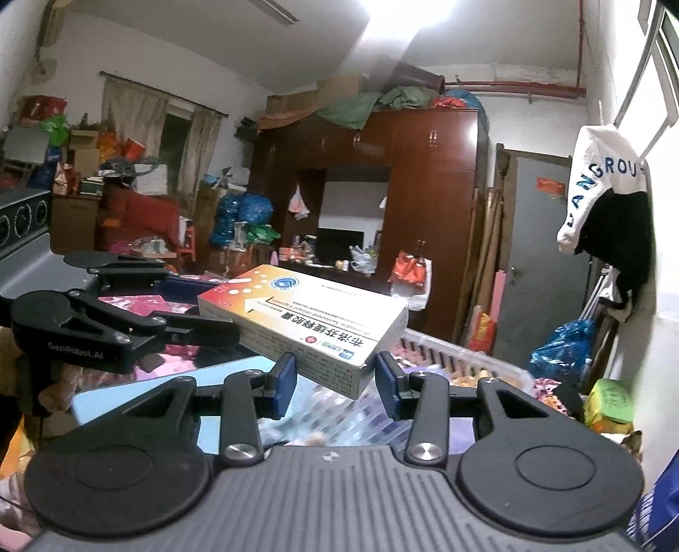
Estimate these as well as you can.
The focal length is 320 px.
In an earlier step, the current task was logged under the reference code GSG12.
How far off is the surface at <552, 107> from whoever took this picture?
Approximately 224 cm
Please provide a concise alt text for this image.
A gripper holds a small printed carton in a cluttered room filled with household belongings.
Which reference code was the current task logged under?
The current task was logged under the reference code GSG12.
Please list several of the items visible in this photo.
The photo shows a small printed box, a plastic basket, a tall brown wardrobe, a grey door, a hanging black and white garment and several plastic bags.
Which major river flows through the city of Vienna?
The Danube
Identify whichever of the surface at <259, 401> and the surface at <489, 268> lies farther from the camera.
The surface at <489, 268>
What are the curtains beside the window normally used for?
Curtains are normally used to block light and provide privacy.
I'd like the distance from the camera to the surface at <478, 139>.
Approximately 229 cm
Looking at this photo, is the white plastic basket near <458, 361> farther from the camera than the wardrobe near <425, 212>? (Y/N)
N
